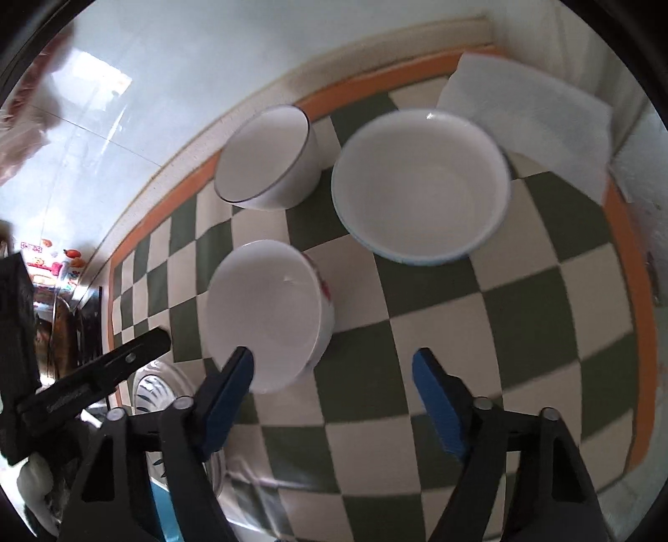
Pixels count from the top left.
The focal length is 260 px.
1. Is the camera more than 0.8 inches away from the point at 483,465? (yes/no)
yes
2. In terms of distance to the camera, which is greater: the point at 480,349 or the point at 315,427?
the point at 315,427
3. Give me the direct distance from the point at 480,349 to the point at 405,87.
approximately 11.2 inches
4. Can you tell if the point at 215,105 is closer to the camera than the point at 265,435? (yes/no)
no
5. How far from the camera would you say the point at 405,87 is?
approximately 8.9 inches
6. What's the camera's distance to the point at 170,411?
approximately 2.6 inches
7. How far does the point at 483,465 sit from the point at 315,427?
approximately 7.5 inches
